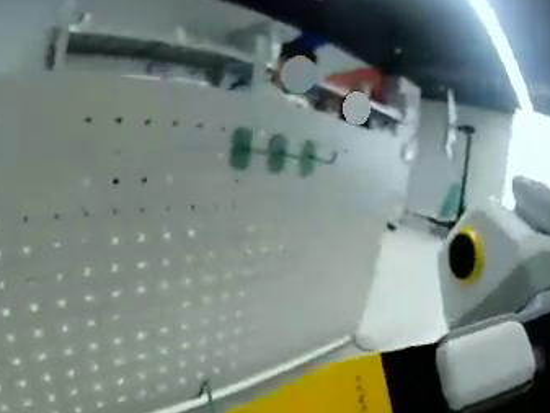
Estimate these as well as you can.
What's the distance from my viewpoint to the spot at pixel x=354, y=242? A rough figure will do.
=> ~54 centimetres.
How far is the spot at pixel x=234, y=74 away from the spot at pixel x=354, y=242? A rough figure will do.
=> ~294 centimetres.
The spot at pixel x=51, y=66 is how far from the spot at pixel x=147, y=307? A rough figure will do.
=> ~265 centimetres.
